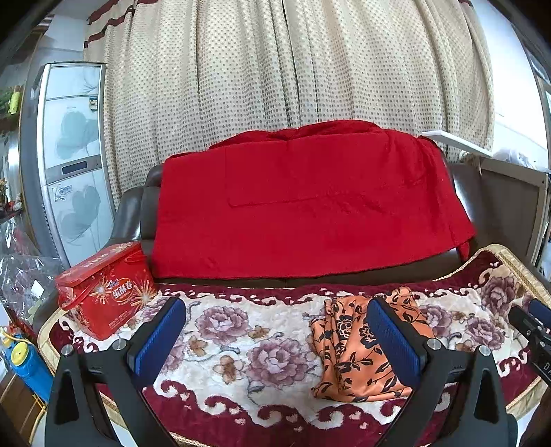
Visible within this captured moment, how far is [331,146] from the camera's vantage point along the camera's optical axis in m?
0.725

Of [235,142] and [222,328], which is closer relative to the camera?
[222,328]

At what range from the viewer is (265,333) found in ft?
1.534

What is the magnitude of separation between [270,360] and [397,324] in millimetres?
395

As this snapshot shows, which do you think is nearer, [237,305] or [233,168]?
[237,305]

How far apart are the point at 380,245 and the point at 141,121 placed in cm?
141.2

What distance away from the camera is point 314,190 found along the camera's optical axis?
710 millimetres

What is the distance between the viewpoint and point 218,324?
1.610 feet

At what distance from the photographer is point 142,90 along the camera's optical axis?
0.936m

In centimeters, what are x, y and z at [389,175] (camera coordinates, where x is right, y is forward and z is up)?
(40.0, 66.1, 17.1)

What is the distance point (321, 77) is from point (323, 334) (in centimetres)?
101.0

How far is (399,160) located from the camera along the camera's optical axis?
2.159 ft

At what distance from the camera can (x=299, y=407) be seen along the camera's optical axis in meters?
0.261

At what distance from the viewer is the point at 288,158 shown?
2.495 feet

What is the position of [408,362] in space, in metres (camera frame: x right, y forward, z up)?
(0.054, 0.059, -0.054)

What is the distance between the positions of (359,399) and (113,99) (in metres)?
1.826

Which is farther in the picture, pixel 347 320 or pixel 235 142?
pixel 235 142
